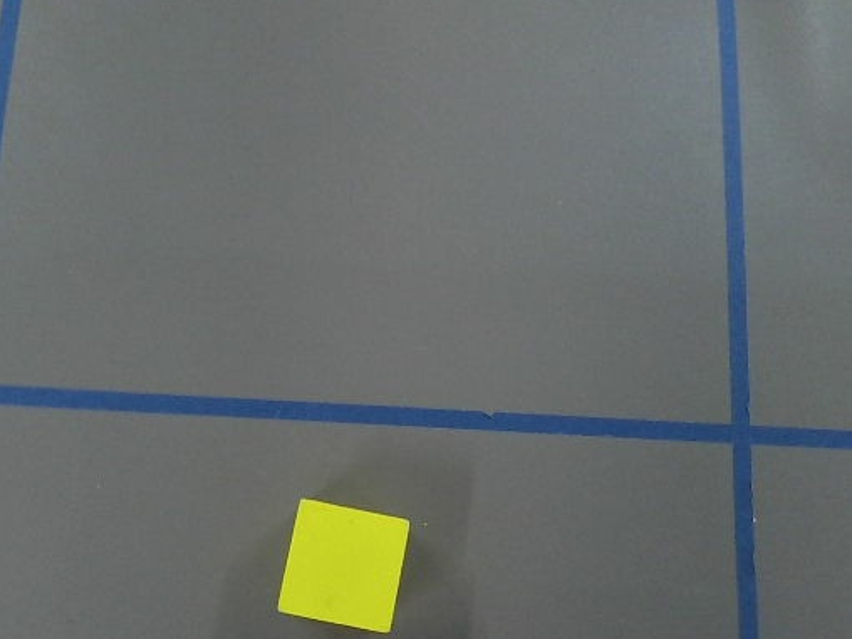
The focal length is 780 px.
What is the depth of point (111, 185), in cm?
42.3
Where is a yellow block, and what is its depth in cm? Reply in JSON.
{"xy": [346, 552], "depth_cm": 35.1}
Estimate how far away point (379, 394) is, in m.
0.414
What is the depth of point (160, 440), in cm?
40.7
